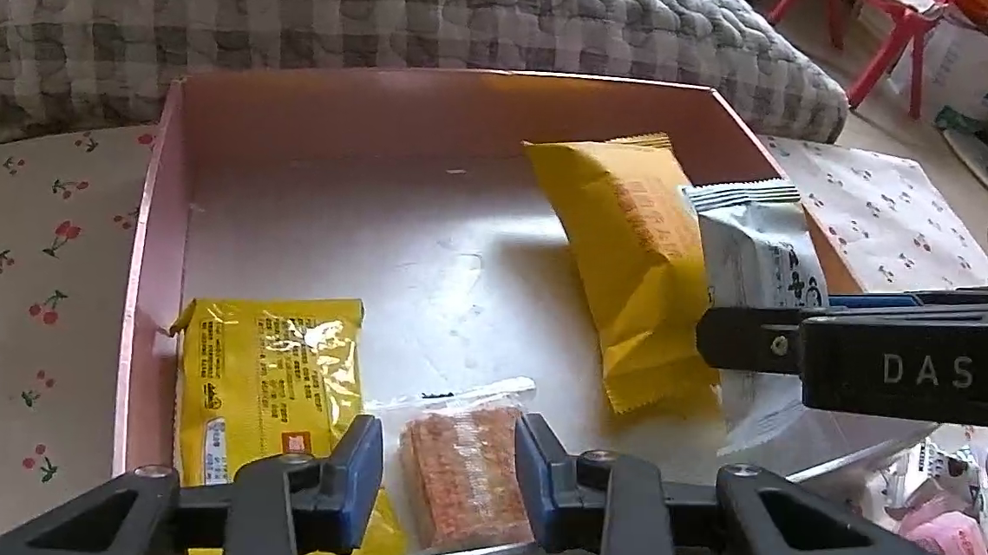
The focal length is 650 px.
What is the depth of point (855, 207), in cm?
33.3
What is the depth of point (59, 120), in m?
0.265
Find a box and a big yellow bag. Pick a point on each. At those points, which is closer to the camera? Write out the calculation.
Box: pixel (388, 188), depth ≈ 27.1 cm
Big yellow bag: pixel (618, 204), depth ≈ 22.2 cm
Depths: 22.2 < 27.1
Closer: big yellow bag
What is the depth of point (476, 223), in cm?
26.5
